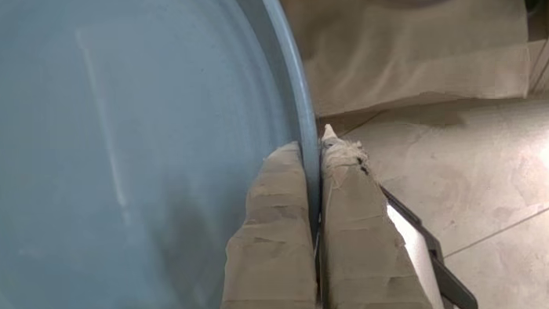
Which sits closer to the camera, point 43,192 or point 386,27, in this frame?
Point 43,192
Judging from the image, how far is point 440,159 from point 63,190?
95.4 cm
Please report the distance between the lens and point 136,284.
18.1 cm
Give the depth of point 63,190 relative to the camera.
18.8 cm
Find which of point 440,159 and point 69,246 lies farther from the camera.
Point 440,159
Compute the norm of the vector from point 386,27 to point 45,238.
53.2 cm
